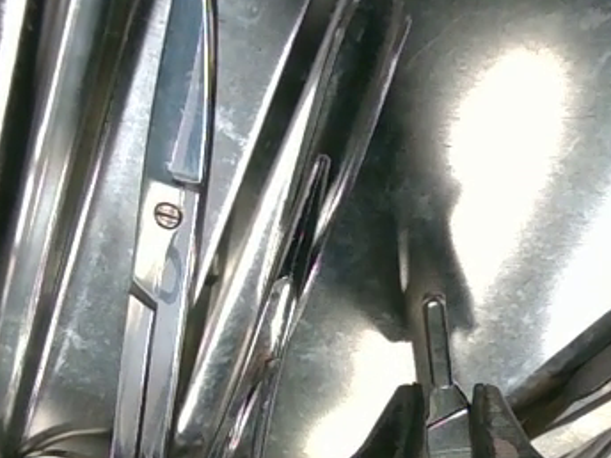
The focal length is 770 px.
measured depth of the point at (499,364) - 16.2 centimeters
measured depth of the point at (155,23) - 12.7 centimeters
measured depth of the point at (599,393) - 15.2 centimeters
measured depth of the point at (420,311) - 15.4 centimeters
